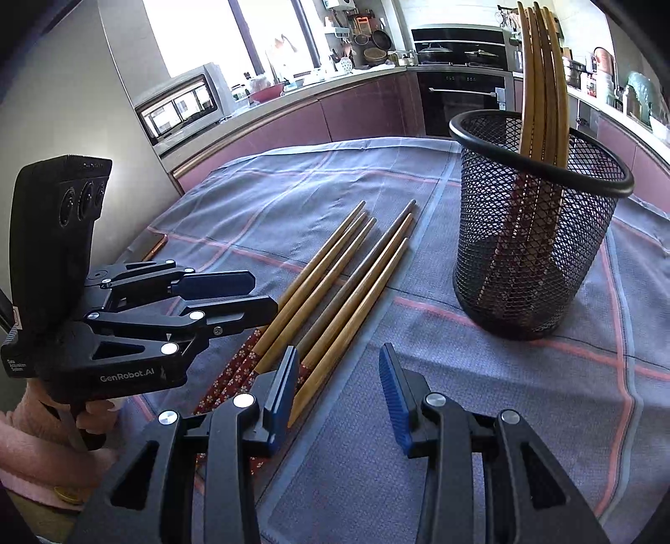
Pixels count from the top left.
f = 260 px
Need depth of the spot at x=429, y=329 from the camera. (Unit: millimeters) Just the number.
134
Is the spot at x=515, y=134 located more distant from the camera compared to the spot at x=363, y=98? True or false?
false
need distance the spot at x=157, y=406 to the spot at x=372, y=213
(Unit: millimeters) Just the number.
233
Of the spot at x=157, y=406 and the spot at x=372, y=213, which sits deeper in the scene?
spot at x=372, y=213
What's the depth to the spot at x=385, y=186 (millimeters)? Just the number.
240
